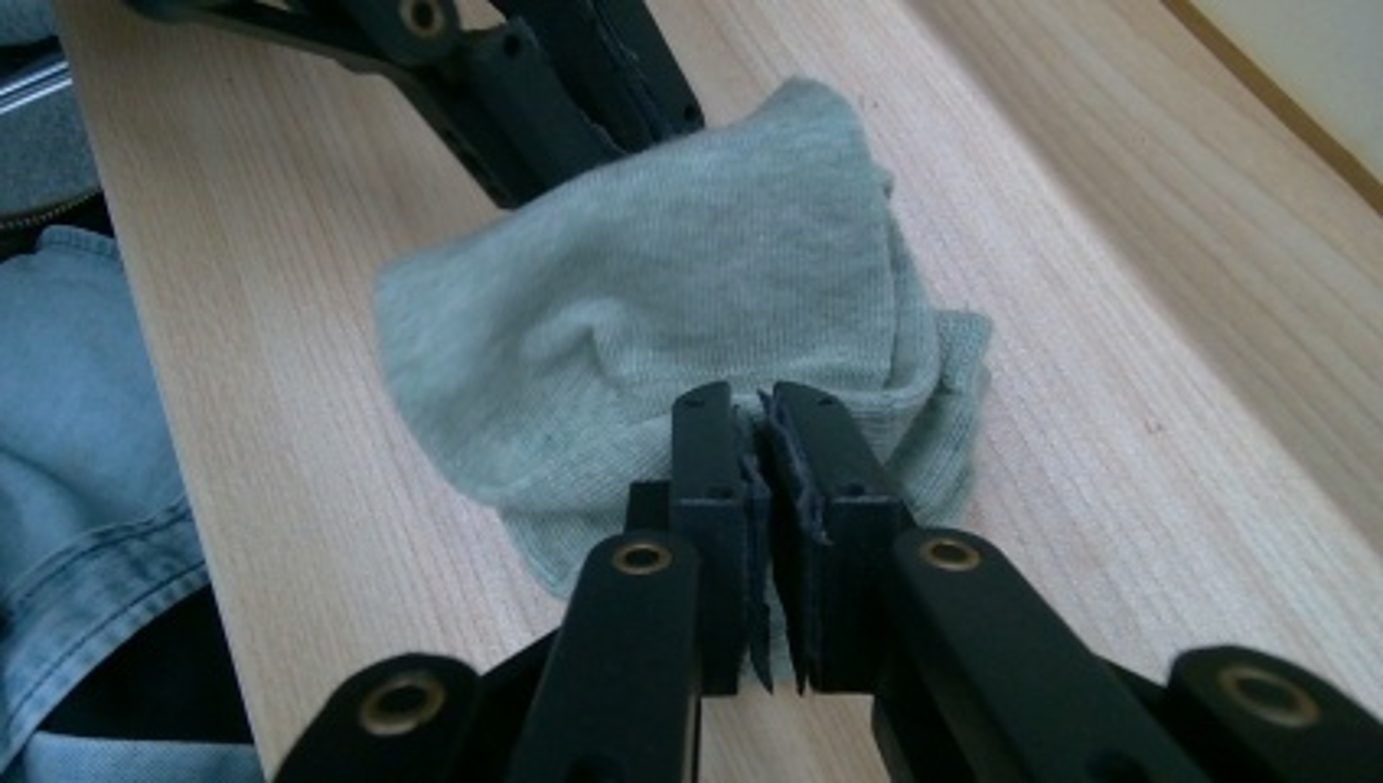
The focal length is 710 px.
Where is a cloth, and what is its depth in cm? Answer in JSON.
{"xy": [653, 308], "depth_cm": 9.6}
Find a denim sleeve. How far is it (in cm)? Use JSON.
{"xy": [83, 406], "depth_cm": 21.3}
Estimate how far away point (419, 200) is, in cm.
14.7
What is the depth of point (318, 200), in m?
0.149
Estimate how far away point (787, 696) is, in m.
0.109
